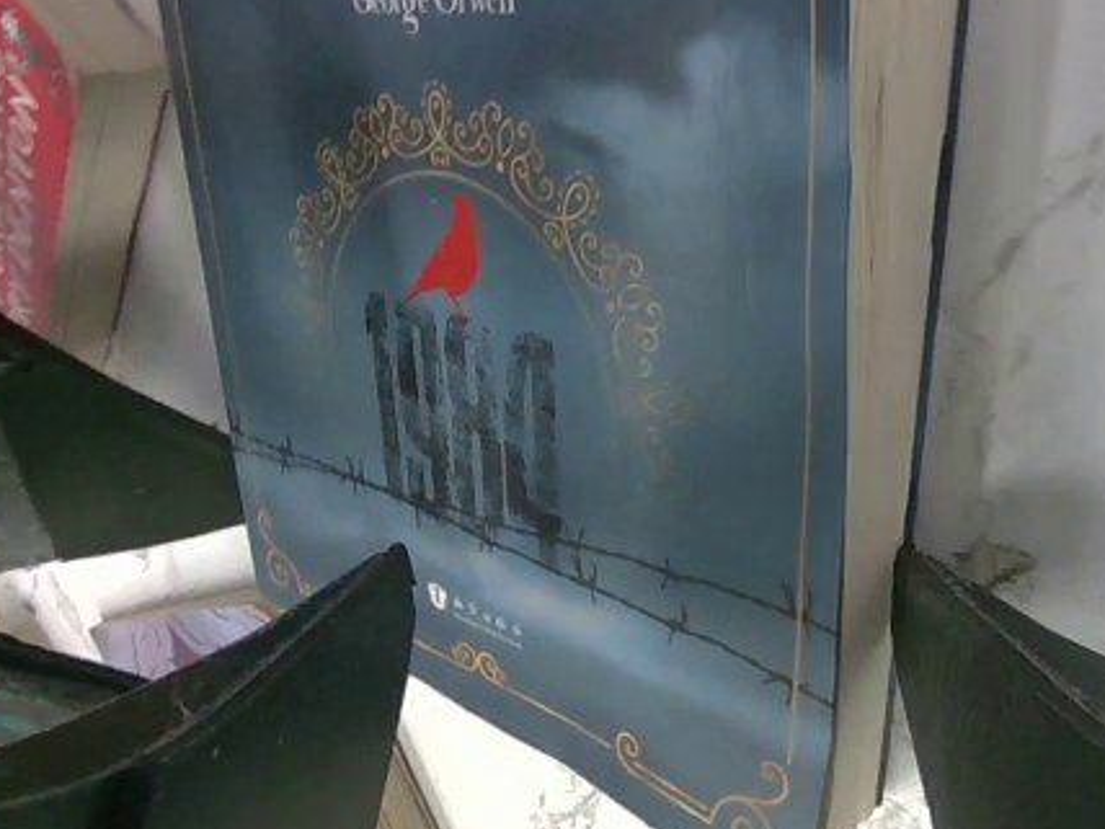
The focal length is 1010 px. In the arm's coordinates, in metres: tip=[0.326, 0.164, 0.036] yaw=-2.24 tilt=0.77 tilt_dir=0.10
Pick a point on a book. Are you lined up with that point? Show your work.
Book: at (561, 104)
Where the gripper would land if lowered straight down: (650, 576)
Gap right in the image ≈ -0.009 m
Gap up in the image ≈ 0.067 m
Image right, in the arm's axes = (cos(yaw), sin(yaw)) = (cos(-2.24), sin(-2.24)) = (-0.620, -0.784)
Image up, in the arm's axes = (-sin(yaw), cos(yaw)) = (0.784, -0.620)
Move = gap right × image right + gap up × image up = -0.009 × (-0.620, -0.784) + 0.067 × (0.784, -0.620) = (0.058, -0.034) m
New position = tip + move = (0.326, 0.164) + (0.058, -0.034) = (0.384, 0.130) m
Distance to move = √(0.058² + (-0.034)²) = 0.067 m
Lined up (within 0.02 m)? 0.067 ≥ 0.02, so no
